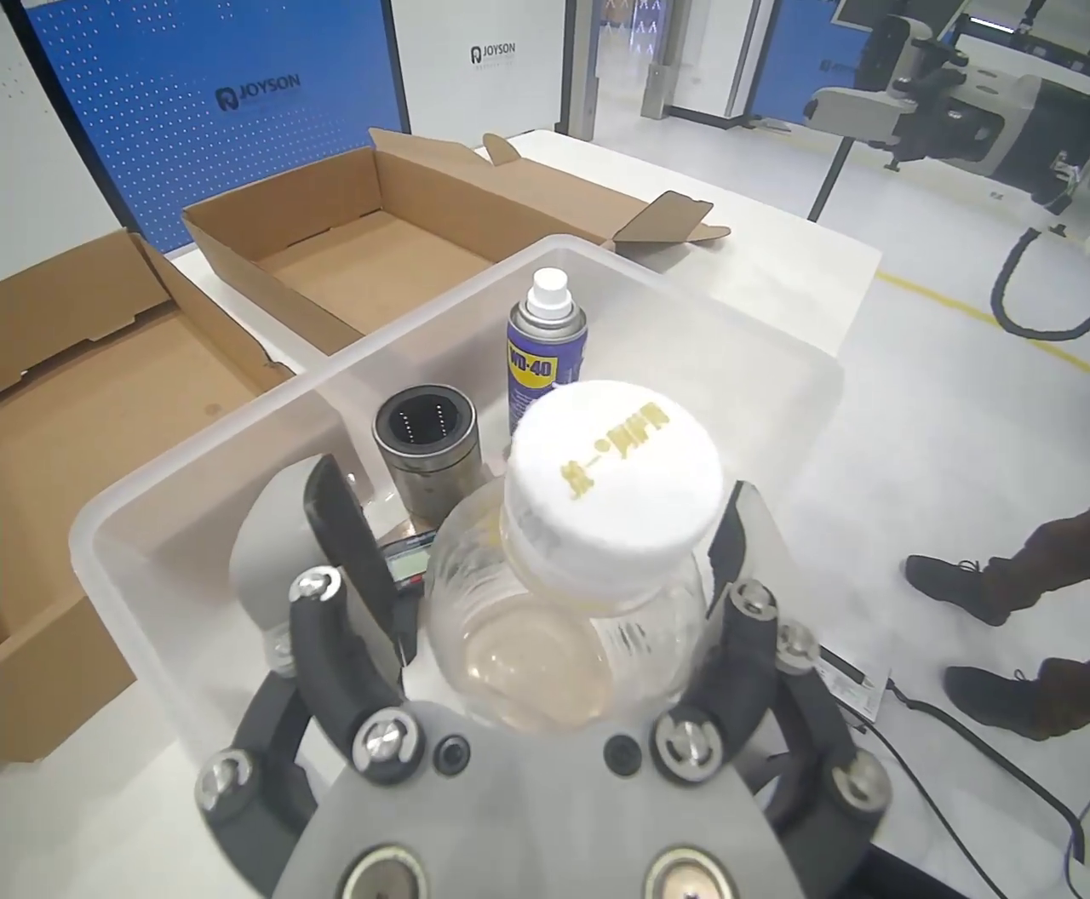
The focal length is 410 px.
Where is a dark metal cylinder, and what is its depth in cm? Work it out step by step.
Location: (426, 472)
Opposite edges: (390, 472), (478, 433)
Apparent size = sqrt((478 - 390)**2 + (472 - 433)**2) = 96 px
Physical size ~ 4.8 cm
Distance from the camera = focal length * physical size / apparent size = 410 * 4.8 / 96 = 20.5 cm
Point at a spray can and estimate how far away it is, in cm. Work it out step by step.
Location: (547, 326)
Opposite edges: (507, 350), (582, 350)
Apparent size = 582 - 507 = 75 px
Physical size ~ 4.0 cm
Distance from the camera = focal length * physical size / apparent size = 410 * 4.0 / 75 = 21.9 cm
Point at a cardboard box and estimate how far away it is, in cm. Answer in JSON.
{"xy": [119, 360], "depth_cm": 31.4}
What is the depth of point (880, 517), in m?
1.162
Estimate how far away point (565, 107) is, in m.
2.930
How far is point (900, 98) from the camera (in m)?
0.194
